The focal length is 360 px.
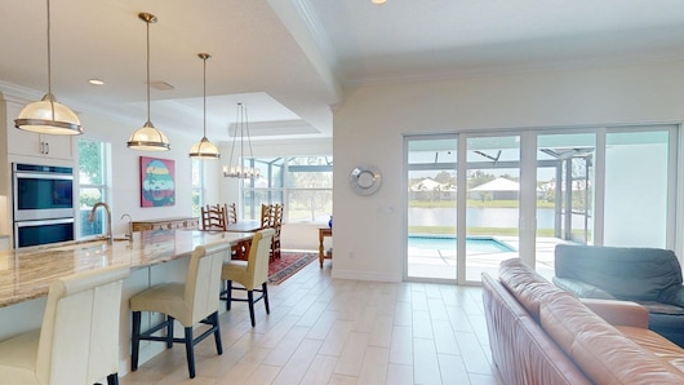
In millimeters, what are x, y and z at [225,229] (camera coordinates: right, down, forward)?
(-2131, 669, 6329)

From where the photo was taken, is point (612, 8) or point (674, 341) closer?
point (674, 341)

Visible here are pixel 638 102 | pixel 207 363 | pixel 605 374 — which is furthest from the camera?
pixel 638 102

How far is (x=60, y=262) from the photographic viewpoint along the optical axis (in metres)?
2.10

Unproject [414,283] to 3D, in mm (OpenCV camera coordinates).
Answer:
(1030, 1314, 5212)

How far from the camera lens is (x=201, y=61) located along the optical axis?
134 inches

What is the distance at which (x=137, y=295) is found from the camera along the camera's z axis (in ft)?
8.27

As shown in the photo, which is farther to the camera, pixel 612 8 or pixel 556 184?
pixel 556 184

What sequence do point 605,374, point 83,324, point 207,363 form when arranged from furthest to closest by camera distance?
point 207,363 → point 83,324 → point 605,374

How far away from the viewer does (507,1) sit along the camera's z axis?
10.5 ft

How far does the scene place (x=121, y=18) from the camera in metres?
2.57

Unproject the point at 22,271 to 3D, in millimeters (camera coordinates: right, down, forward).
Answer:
(-1751, 434, 1823)

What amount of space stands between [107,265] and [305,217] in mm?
6638

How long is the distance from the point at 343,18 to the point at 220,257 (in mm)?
2426

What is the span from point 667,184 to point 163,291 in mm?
5869

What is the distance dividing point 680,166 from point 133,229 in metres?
7.88

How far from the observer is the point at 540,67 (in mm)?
4805

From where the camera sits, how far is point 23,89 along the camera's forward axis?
415cm

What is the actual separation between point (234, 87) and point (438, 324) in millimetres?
3477

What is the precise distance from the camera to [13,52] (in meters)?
3.10

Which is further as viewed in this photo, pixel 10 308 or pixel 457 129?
pixel 457 129

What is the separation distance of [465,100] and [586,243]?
2446 mm

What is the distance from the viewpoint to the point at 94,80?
396 centimetres
